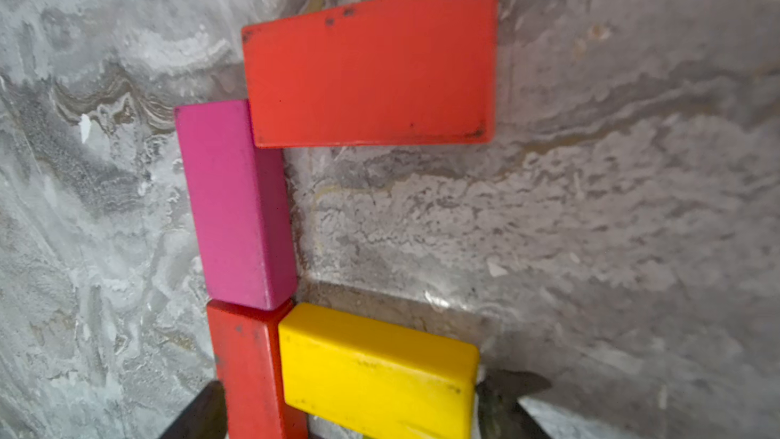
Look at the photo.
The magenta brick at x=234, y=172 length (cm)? It's 6.0 cm long.
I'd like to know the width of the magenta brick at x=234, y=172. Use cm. 3.1 cm wide.
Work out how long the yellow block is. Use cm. Probably 5.9 cm.
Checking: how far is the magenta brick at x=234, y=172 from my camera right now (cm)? I'd estimate 10.3 cm.
